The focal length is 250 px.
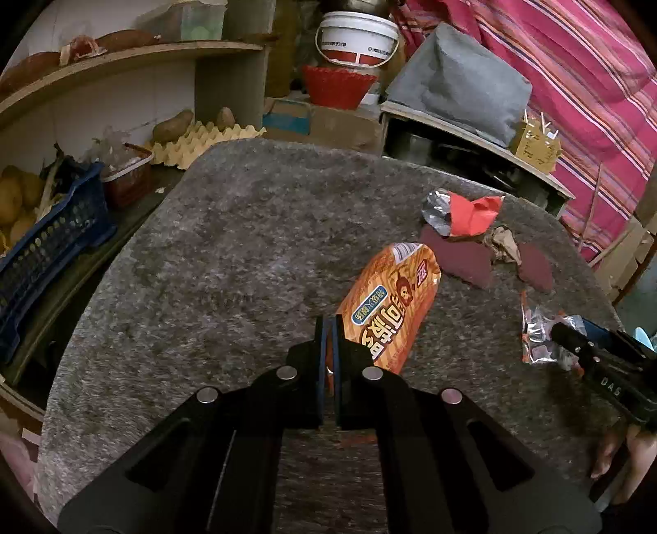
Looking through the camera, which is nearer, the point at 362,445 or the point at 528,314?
the point at 362,445

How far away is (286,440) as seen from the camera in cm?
11.2

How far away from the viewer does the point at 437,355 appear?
16.4 centimetres

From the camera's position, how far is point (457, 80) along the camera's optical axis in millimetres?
592

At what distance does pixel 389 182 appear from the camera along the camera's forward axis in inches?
13.18

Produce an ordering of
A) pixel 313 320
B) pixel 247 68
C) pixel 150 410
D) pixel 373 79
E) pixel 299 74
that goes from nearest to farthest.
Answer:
pixel 150 410
pixel 313 320
pixel 247 68
pixel 373 79
pixel 299 74

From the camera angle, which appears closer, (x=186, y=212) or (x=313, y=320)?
(x=313, y=320)

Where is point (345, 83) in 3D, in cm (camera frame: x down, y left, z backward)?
(-51.2, -4.8, -59.7)

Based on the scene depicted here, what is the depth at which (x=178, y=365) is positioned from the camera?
0.13 meters

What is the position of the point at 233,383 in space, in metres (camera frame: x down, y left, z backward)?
(0.071, 0.056, -0.130)

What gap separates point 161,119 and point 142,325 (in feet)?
2.32

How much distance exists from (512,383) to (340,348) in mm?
165

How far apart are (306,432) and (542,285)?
0.30m

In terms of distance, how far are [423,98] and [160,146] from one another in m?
0.87

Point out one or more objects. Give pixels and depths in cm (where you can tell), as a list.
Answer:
- egg tray (205, 139): 56.0 cm
- silvery wrapper (538, 341): 17.5 cm
- foil scrap (437, 209): 25.3 cm
- grey fuzzy table (246, 246): 21.4 cm
- white bucket (357, 39)
- orange snack bag (390, 304): 15.3 cm

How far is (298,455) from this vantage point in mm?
107

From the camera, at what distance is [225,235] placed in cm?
21.8

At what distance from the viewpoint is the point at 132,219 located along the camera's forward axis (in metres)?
0.35
